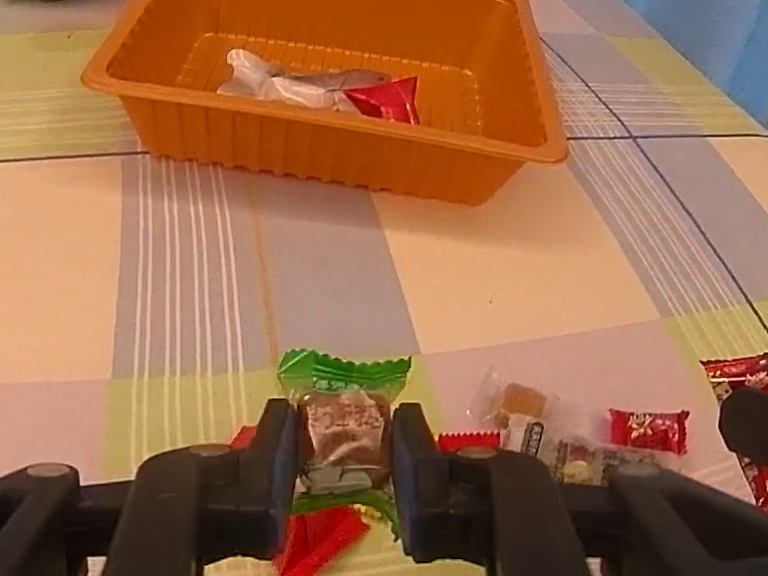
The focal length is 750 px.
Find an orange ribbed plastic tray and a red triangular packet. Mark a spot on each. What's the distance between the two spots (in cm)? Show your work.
Orange ribbed plastic tray: at (329, 166), depth ≈ 43.3 cm
Red triangular packet: at (385, 99), depth ≈ 45.5 cm
Offset across the image ≈ 5.6 cm
Depth offset = 45.5 − 43.3 = 2.2 cm
Total distance = √(offset across the image² + depth offset²) = √(5.6² + 2.2²) = 6.0 cm
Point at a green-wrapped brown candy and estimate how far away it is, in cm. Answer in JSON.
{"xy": [344, 421], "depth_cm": 14.3}
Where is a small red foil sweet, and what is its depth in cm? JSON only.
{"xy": [649, 431], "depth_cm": 31.2}
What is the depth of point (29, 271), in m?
0.366
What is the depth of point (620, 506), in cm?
9.0
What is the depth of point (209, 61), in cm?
53.2
